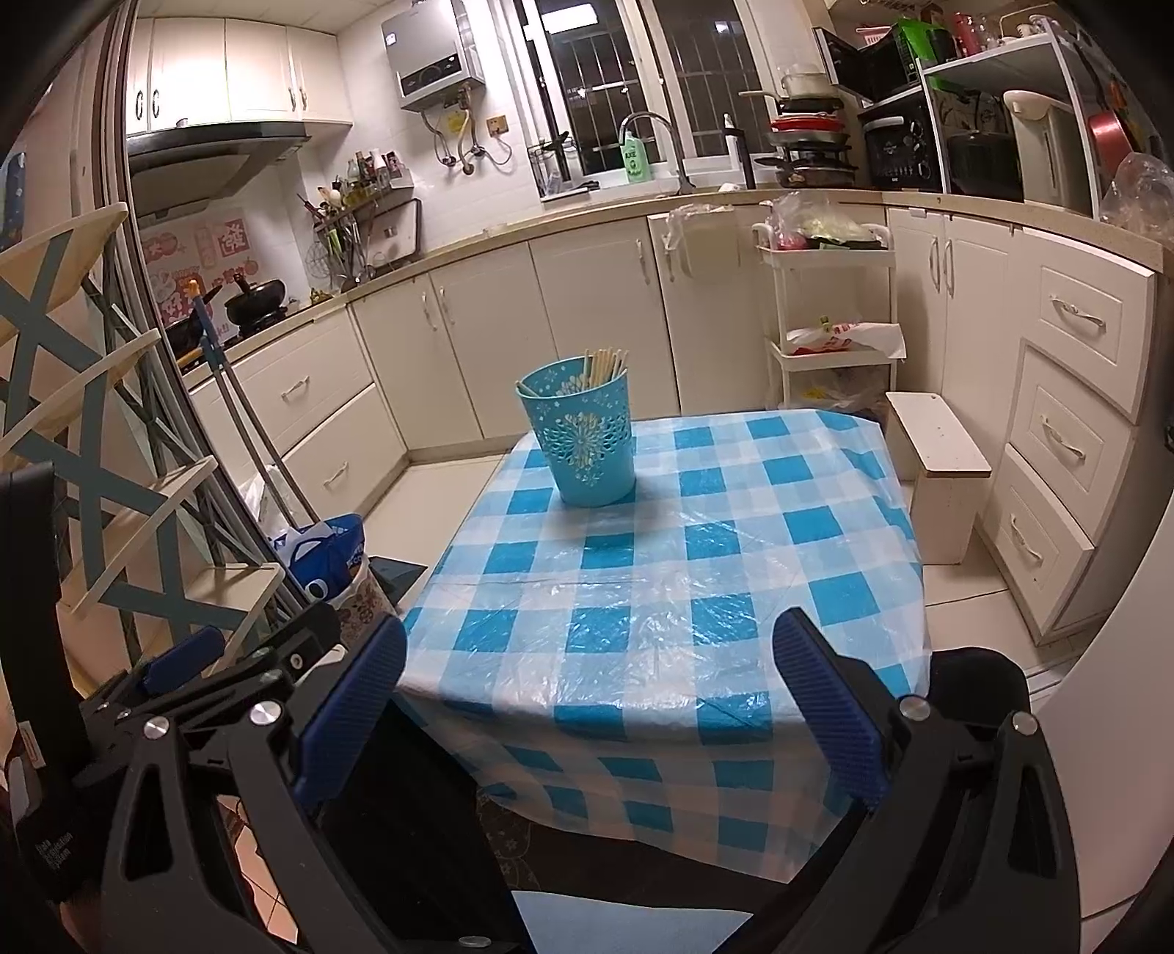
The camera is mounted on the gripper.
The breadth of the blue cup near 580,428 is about 11.8 cm.
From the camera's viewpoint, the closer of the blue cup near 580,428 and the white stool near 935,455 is the blue cup.
